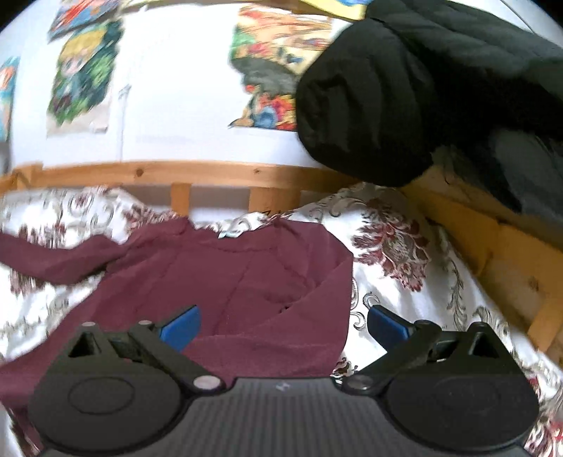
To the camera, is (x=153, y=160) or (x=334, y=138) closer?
(x=334, y=138)

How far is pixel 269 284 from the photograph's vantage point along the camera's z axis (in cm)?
38.8

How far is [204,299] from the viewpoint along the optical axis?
14.28 inches

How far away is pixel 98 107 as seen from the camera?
1.672ft

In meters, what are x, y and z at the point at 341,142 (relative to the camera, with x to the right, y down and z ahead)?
(0.083, -0.151, 0.356)

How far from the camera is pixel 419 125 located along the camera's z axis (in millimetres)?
298

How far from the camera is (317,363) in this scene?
27.7cm

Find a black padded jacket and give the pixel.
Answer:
[404,88]

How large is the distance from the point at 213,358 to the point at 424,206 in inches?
19.75

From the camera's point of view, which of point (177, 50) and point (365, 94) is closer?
point (365, 94)

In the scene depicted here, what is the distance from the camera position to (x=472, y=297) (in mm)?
305

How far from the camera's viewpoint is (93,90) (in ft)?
1.594

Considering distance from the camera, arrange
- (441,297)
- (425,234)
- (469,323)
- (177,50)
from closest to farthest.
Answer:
(469,323) → (441,297) → (425,234) → (177,50)

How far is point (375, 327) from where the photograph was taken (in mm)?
119

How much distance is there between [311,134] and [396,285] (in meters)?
0.266

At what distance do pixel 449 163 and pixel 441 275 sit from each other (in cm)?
19.2

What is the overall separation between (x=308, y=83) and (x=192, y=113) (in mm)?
359

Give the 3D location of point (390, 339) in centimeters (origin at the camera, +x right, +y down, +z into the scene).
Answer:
(4.6, 4.1, 10.3)
